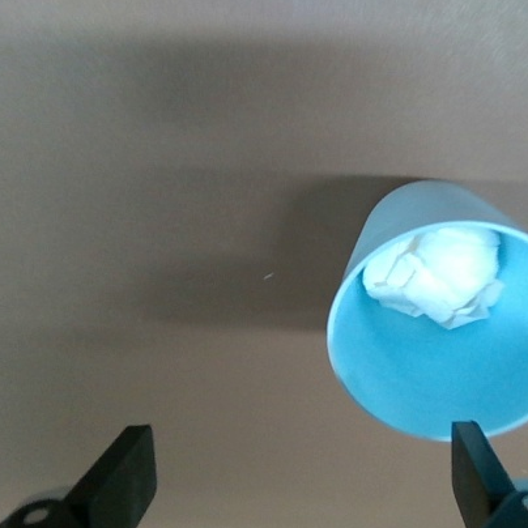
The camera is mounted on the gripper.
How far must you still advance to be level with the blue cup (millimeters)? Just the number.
18
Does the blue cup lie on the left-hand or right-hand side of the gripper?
right
